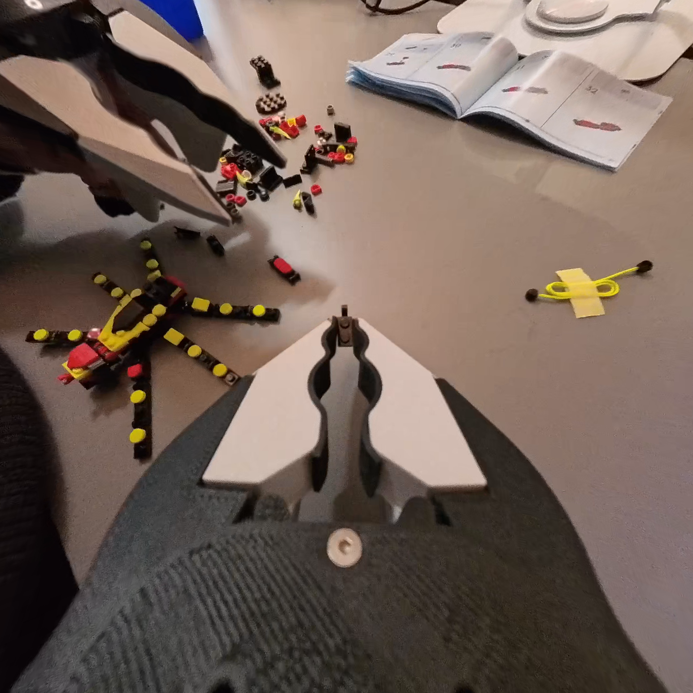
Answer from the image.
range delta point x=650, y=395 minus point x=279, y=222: -8 centimeters
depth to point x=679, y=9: 28 centimeters
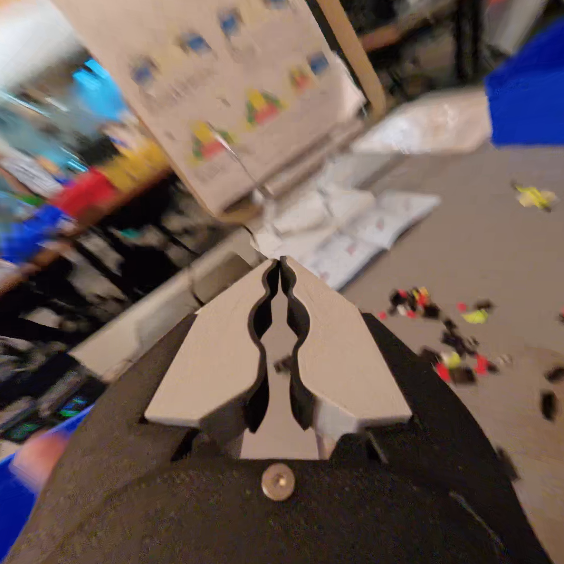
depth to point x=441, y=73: 301 centimeters
